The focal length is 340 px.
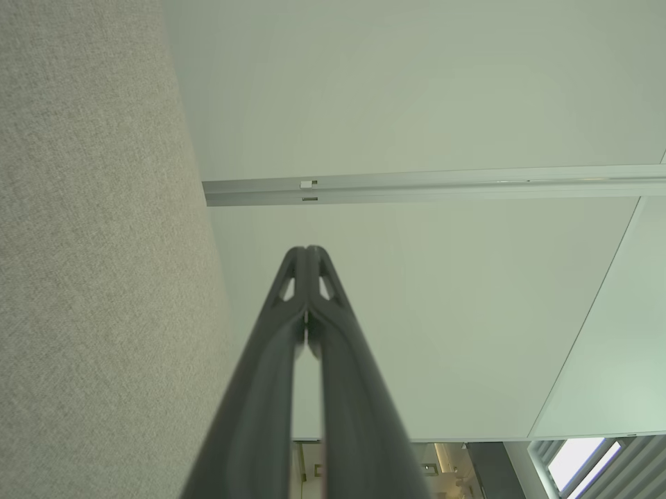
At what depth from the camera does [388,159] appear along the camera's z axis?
0.665 m

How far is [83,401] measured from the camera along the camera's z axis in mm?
179

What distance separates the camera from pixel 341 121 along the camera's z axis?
2.049ft

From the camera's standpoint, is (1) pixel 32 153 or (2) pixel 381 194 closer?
(1) pixel 32 153

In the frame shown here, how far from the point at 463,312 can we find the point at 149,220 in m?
0.817

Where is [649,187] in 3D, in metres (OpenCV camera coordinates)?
(0.633, -0.125, 0.716)

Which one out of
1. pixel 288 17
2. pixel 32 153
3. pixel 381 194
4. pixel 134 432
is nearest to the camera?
pixel 32 153

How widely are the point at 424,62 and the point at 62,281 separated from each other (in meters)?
0.601

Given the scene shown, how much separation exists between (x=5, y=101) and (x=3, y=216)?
5.1 cm

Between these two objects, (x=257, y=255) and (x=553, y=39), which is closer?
(x=553, y=39)

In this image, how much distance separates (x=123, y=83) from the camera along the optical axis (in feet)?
0.725

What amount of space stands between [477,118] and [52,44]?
0.634 meters

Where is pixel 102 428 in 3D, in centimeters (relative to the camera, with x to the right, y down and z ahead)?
(-14.1, 11.1, 19.4)

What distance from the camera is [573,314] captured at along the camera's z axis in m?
0.910

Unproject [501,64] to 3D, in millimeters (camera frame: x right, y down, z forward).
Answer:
(284, -311, 584)

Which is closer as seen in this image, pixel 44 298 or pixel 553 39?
pixel 44 298

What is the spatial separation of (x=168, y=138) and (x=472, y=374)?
101.0 cm

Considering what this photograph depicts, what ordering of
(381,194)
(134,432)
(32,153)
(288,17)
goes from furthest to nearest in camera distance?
(381,194) → (288,17) → (134,432) → (32,153)

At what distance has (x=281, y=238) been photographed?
786mm

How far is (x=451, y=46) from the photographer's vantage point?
0.561 metres

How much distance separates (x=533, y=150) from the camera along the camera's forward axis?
2.193 ft

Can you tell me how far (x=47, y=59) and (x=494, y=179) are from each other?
0.718 meters

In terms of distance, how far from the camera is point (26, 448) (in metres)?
0.141
